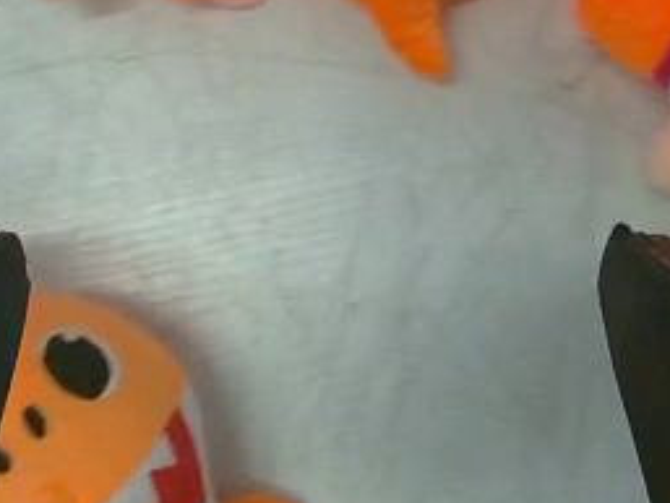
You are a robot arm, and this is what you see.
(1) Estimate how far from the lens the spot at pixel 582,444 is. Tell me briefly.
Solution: The distance from the camera to the spot at pixel 582,444 is 336 mm.
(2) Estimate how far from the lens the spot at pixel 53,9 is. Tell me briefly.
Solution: The distance from the camera to the spot at pixel 53,9 is 347 mm.
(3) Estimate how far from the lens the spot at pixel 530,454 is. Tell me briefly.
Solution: The distance from the camera to the spot at pixel 530,454 is 337 mm.
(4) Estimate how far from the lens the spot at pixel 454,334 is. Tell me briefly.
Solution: The distance from the camera to the spot at pixel 454,334 is 339 mm.
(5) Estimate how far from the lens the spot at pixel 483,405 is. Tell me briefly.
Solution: The distance from the camera to the spot at pixel 483,405 is 338 mm.
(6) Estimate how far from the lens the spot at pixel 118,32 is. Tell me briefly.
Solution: The distance from the camera to the spot at pixel 118,32 is 346 mm.
